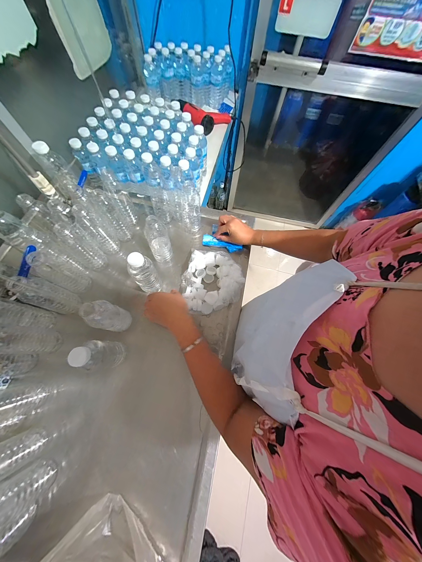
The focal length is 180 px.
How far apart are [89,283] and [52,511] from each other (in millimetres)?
483

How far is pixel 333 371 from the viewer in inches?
7.02

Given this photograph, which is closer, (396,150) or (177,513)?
(177,513)

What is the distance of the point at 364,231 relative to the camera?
308mm

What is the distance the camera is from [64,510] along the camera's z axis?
355 millimetres

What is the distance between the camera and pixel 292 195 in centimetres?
193.1

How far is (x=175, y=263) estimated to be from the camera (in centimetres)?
56.4

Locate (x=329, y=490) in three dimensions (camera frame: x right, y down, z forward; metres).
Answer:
(0.093, 0.166, 0.142)

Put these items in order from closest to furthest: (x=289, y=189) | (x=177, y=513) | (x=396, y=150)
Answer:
(x=177, y=513) → (x=396, y=150) → (x=289, y=189)

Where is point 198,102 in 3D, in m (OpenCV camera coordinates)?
(-0.067, -0.917, 0.920)

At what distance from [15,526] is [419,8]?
1821 mm

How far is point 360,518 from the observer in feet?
0.406

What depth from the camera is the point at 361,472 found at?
135 millimetres

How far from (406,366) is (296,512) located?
6.30 inches

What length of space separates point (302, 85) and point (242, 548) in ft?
8.129

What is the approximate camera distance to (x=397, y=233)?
0.236 meters

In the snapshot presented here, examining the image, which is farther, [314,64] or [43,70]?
[314,64]

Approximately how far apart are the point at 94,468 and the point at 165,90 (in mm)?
1424

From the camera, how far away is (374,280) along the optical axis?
0.207 m

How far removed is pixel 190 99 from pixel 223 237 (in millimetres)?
873

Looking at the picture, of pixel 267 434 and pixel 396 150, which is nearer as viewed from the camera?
pixel 267 434

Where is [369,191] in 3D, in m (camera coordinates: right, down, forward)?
(1.147, -0.651, 1.300)

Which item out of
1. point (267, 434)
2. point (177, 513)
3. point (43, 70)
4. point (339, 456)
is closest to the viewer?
point (339, 456)
